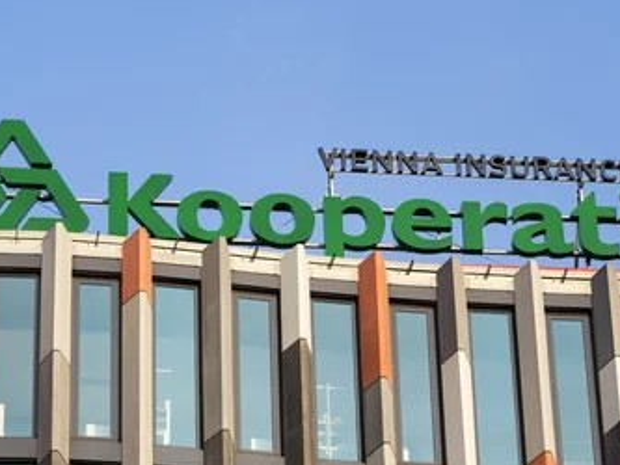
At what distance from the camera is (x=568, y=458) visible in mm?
75378

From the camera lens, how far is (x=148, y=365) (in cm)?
7322

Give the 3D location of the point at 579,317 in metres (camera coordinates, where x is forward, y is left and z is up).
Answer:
(77.51, -8.40, -2.64)

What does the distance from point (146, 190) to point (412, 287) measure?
889 cm

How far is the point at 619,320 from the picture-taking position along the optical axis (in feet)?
252

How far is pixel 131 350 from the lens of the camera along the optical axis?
7324 centimetres

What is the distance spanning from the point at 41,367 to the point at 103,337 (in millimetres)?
2357

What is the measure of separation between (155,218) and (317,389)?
301 inches

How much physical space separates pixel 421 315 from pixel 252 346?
5523mm

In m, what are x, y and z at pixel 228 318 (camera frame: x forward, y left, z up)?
(74.56, 2.45, -2.58)

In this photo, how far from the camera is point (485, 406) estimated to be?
249ft

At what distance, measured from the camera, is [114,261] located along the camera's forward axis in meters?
74.7

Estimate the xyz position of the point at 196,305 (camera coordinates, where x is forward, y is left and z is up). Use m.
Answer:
(75.14, 3.42, -2.21)

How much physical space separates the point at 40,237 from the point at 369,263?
33.0ft

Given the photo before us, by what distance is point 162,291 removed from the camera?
246 ft

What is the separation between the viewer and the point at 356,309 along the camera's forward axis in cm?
7635

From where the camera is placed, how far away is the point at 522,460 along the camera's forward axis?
7485cm

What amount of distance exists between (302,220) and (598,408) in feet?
36.2
